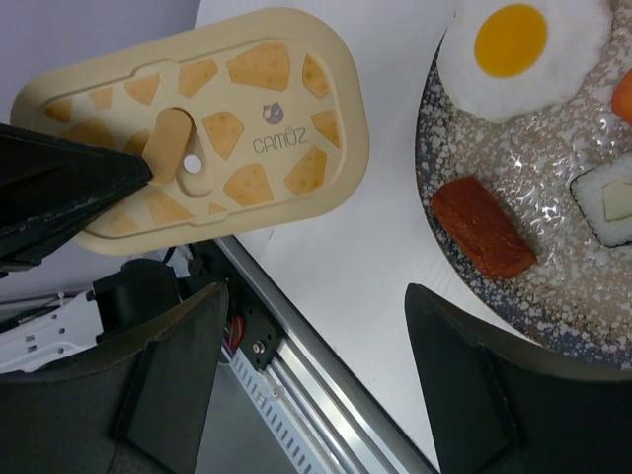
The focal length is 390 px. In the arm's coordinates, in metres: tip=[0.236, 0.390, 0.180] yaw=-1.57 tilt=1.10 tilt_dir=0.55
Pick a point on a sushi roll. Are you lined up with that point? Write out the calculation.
Sushi roll: pixel (602, 192)
Spot straight below the gripper: (473, 268)
Error right in the picture ≈ 0.069 m
Error up in the picture ≈ 0.043 m
Picture right, in the arm's axes = (cos(yaw), sin(yaw)) = (cos(-1.57), sin(-1.57)) = (0.001, -1.000)
Picture up, in the arm's axes = (-sin(yaw), cos(yaw)) = (1.000, 0.001)
Move = error right · picture right + error up · picture up = 0.069 · (0.001, -1.000) + 0.043 · (1.000, 0.001) = (0.043, -0.069) m
Target = tip + move = (0.236, 0.390) + (0.043, -0.069) = (0.279, 0.321) m
Distance to move = √(0.043² + (-0.069)²) = 0.081 m
Lined up (within 0.02 m)? 0.081 ≥ 0.02, so no
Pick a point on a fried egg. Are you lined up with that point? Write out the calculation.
Fried egg: pixel (516, 58)
Spot straight below the gripper: (473, 268)
Error right in the picture ≈ 0.027 m
Error up in the picture ≈ 0.126 m
Picture right, in the arm's axes = (cos(yaw), sin(yaw)) = (cos(-1.57), sin(-1.57)) = (0.001, -1.000)
Picture up, in the arm's axes = (-sin(yaw), cos(yaw)) = (1.000, 0.001)
Move = error right · picture right + error up · picture up = 0.027 · (0.001, -1.000) + 0.126 · (1.000, 0.001) = (0.126, -0.027) m
Target = tip + move = (0.236, 0.390) + (0.126, -0.027) = (0.362, 0.363) m
Distance to move = √(0.126² + (-0.027)²) = 0.129 m
Lined up (within 0.02 m)? 0.129 ≥ 0.02, so no
